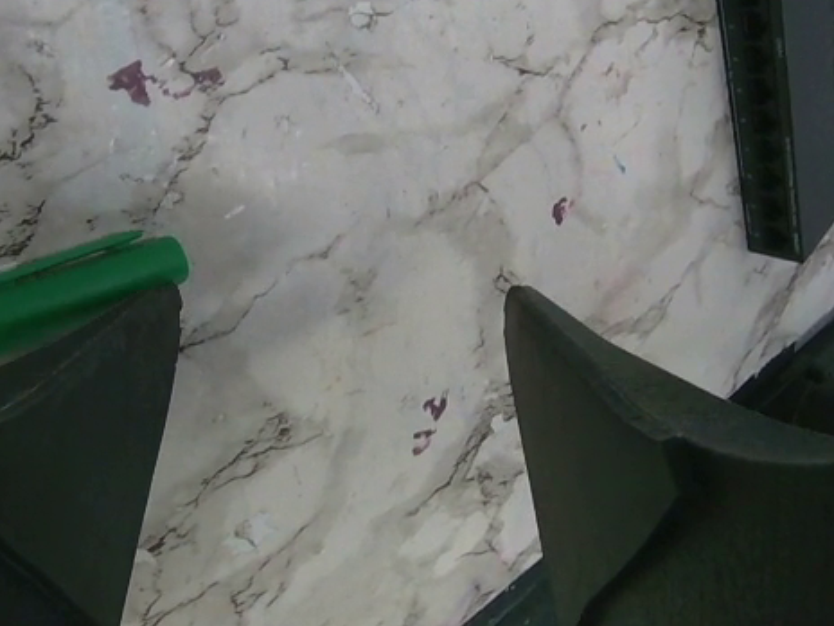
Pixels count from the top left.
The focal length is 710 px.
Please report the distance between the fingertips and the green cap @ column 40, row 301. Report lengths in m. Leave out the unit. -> 0.059
